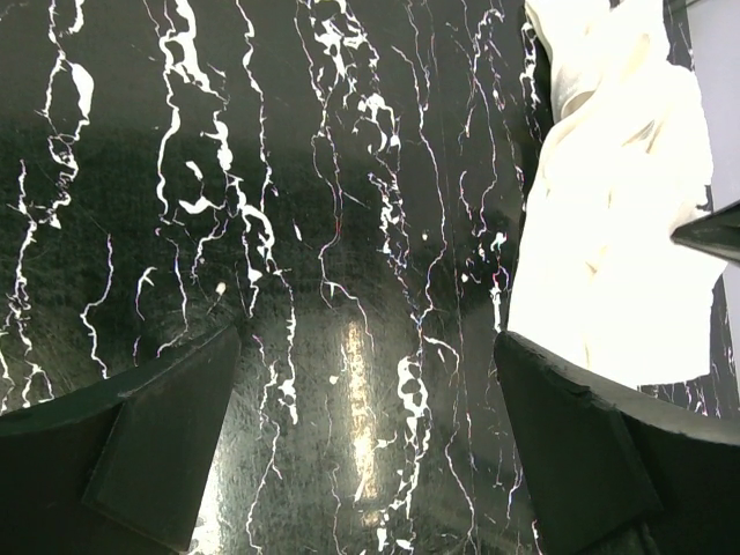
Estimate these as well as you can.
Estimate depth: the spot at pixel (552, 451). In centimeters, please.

10.6

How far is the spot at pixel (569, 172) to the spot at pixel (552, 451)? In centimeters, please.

35.1

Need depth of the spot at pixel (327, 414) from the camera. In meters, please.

0.282

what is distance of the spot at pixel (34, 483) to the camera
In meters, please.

0.063

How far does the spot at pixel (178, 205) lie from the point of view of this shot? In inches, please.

9.6

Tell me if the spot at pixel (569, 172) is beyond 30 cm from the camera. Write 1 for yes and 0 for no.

1

